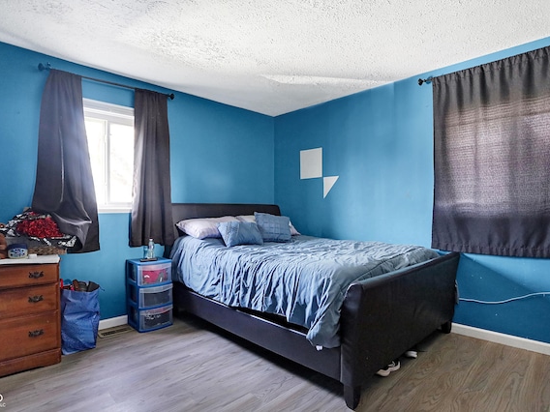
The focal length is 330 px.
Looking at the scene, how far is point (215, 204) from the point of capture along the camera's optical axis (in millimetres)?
3958

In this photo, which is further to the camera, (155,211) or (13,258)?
(155,211)

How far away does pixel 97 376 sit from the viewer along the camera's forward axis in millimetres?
2219

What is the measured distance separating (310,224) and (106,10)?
2.98m

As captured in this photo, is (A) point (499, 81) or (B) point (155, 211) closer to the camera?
(A) point (499, 81)

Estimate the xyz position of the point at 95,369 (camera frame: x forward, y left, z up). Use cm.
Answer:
(231, 125, -114)

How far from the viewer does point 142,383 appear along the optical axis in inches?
83.9

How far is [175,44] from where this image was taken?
2632 mm

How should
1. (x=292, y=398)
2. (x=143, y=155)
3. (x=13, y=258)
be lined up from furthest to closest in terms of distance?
(x=143, y=155) > (x=13, y=258) > (x=292, y=398)

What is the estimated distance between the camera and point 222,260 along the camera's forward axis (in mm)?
2755

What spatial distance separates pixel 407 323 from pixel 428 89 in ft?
7.20

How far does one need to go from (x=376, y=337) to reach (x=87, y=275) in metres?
2.58

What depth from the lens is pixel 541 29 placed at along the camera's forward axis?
231 cm

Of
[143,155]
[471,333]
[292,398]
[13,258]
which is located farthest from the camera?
[143,155]

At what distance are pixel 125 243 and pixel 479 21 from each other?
3.52 m

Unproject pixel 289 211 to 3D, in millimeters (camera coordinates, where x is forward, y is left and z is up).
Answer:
(4465, -197, -73)

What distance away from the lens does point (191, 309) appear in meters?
3.15

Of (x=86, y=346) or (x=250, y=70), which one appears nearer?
(x=86, y=346)

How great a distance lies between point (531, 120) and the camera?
2.46 meters

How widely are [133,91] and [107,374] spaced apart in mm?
2587

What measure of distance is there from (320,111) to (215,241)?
6.91ft

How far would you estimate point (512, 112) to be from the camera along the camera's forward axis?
2549 millimetres

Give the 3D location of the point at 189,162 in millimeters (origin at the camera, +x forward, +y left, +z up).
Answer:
(3773, 982, 496)
